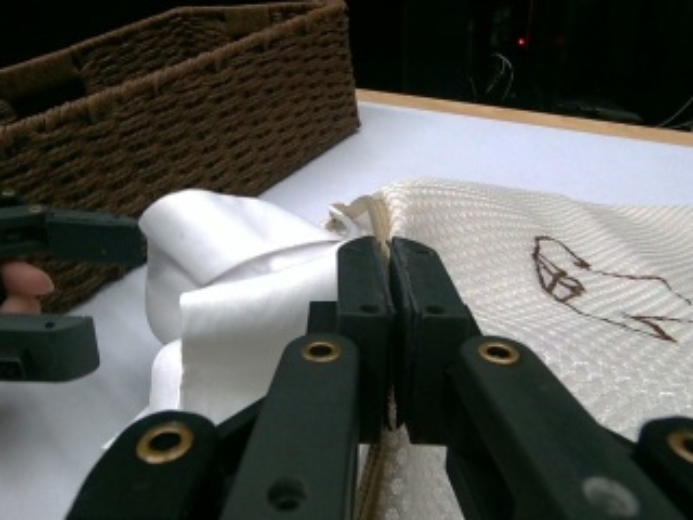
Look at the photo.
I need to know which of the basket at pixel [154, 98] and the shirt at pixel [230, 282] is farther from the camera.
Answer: basket
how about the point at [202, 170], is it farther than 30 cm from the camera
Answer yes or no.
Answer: yes
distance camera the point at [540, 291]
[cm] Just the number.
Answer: 25.2
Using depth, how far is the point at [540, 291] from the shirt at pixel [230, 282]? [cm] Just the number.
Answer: 17.2
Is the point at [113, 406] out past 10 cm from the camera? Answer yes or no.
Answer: yes
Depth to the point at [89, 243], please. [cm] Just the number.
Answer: 21.2
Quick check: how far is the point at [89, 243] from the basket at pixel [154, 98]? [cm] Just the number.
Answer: 14.7
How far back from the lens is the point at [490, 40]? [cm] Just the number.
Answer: 174.3
